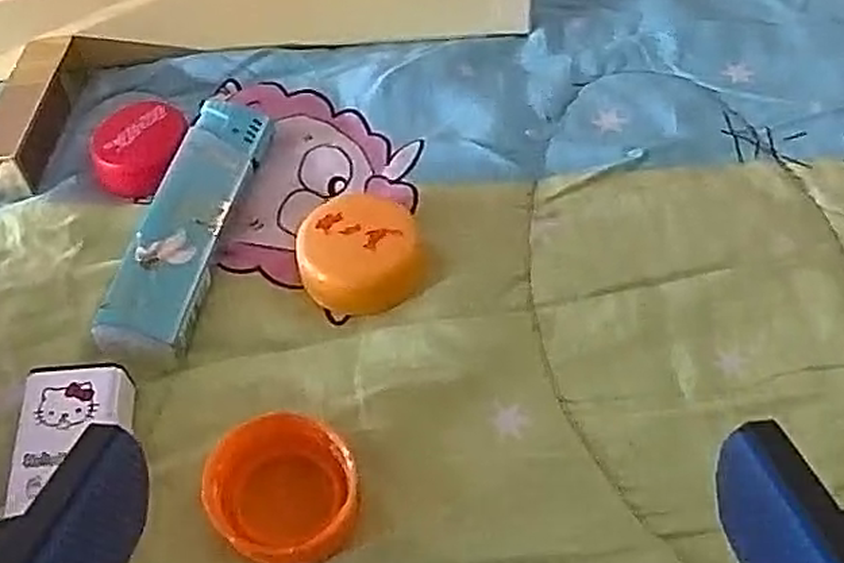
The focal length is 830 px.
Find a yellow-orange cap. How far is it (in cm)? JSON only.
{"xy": [362, 257], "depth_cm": 19.1}
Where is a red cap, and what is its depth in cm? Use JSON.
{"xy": [137, 149], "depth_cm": 22.2}
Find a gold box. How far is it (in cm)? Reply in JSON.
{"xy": [29, 122], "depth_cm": 22.7}
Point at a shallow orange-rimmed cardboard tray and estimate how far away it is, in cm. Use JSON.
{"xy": [177, 41], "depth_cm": 26.2}
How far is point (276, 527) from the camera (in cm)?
15.4
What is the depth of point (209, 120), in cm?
22.8
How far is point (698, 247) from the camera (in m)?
0.200
